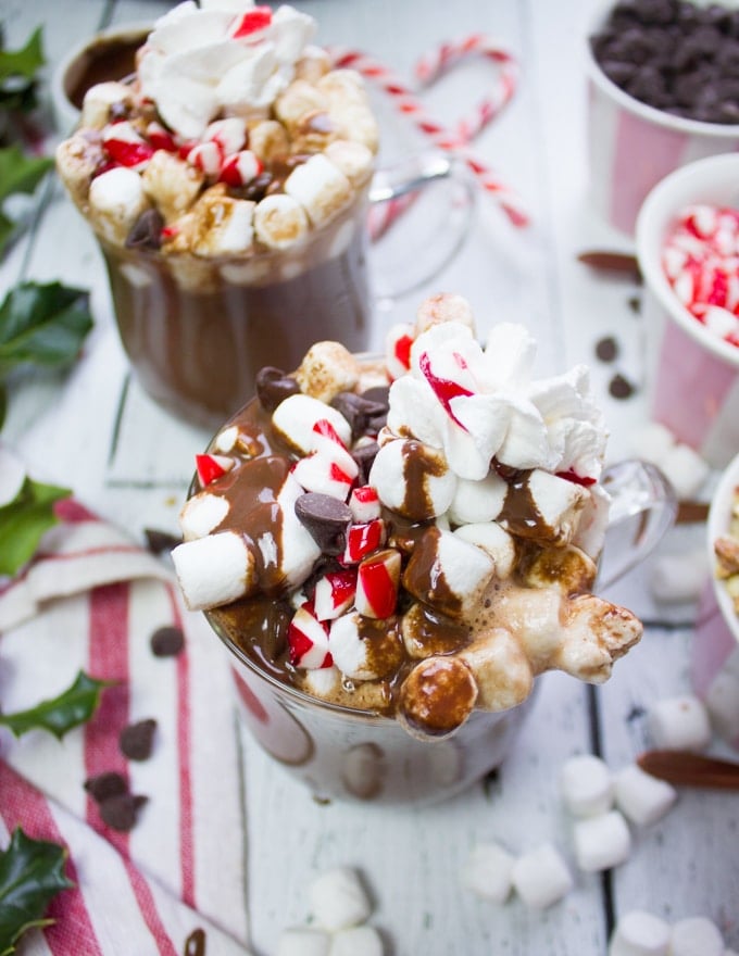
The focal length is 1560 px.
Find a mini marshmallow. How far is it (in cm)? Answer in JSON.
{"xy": [423, 474], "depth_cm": 28.5}
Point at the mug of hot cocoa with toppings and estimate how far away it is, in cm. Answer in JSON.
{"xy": [408, 554], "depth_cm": 28.9}
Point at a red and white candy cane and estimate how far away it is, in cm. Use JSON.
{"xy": [439, 129], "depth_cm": 49.8}
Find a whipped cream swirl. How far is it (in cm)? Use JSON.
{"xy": [496, 404], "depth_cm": 28.2}
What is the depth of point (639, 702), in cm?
38.2
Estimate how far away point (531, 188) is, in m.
0.497
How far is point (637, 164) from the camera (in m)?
0.459
